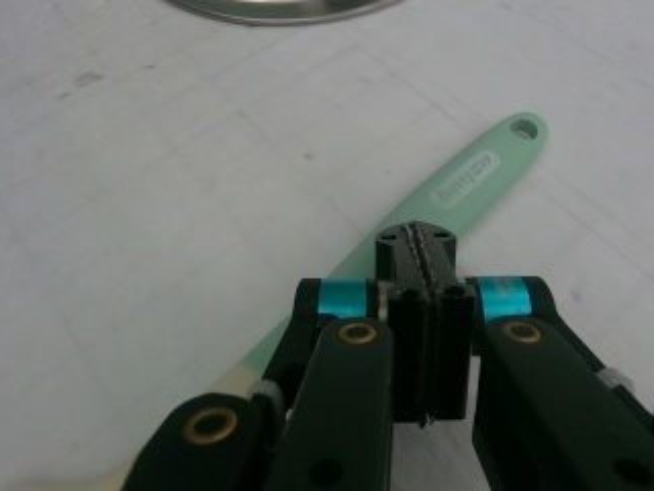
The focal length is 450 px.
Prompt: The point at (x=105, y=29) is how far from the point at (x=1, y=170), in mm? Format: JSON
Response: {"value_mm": 65}

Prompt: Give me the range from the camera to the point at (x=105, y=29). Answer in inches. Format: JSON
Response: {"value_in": 6.6}

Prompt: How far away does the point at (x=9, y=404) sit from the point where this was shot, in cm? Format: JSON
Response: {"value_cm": 10.8}

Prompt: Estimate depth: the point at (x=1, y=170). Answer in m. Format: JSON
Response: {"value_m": 0.141}

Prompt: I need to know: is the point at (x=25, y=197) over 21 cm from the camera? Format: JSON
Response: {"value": false}

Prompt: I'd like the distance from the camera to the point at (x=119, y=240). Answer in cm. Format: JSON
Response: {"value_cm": 12.6}

